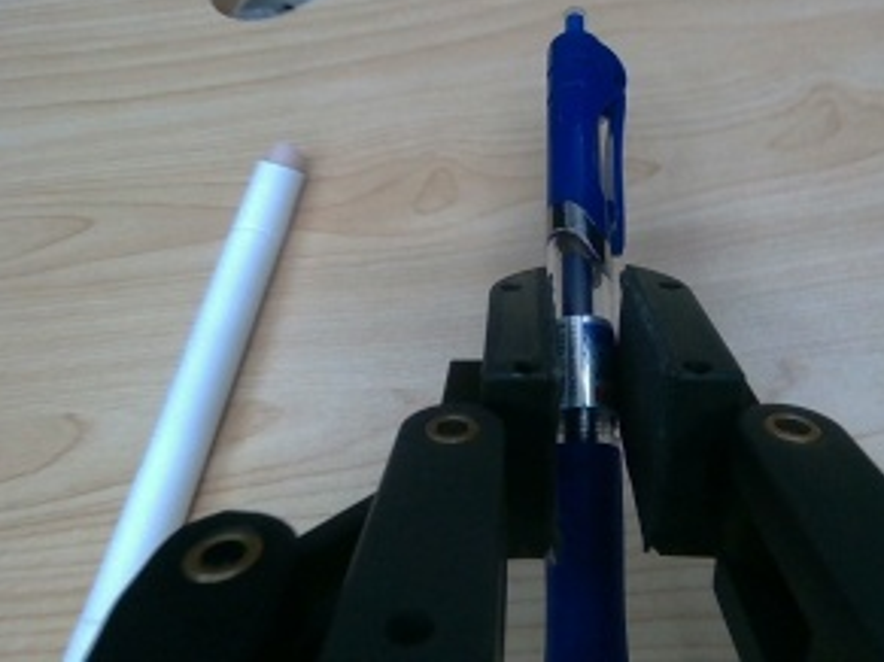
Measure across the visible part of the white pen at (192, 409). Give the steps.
True span ≈ 1.2 cm
Edge pixels: (167, 399), (221, 420)
Apparent span = √((221 − 167)² + (420 − 399)²) = 58 px
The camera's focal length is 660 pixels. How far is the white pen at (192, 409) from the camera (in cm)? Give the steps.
Depth = focal length × true span / apparent span = 660 × 1.2 / 58 = 13.7 cm
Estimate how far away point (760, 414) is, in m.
0.074
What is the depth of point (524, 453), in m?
0.078
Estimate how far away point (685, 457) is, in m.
0.076
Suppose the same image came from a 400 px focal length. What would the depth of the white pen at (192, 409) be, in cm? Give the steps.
Depth = focal length × true span / apparent span = 400 × 1.2 / 58 = 8.3 cm
